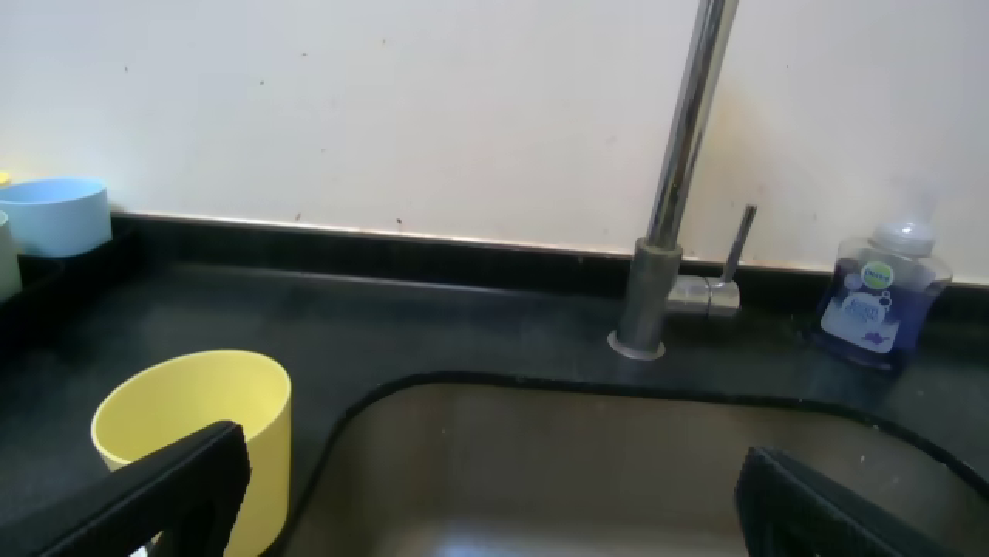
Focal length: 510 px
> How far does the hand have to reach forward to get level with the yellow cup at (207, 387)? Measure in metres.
0.130m more.
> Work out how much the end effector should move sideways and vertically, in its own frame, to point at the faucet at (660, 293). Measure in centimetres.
Go 12.2cm right and 11.2cm down.
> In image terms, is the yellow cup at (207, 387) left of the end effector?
Yep.
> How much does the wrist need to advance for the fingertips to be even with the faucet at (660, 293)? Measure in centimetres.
26.7cm or so.
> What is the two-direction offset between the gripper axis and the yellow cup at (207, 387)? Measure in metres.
Move the gripper 0.149m left and 0.094m down.
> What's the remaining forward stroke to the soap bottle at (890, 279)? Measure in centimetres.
28.4cm from the fingertips.
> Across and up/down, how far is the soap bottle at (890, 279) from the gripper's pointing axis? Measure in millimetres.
Shift 307mm right and 107mm down.
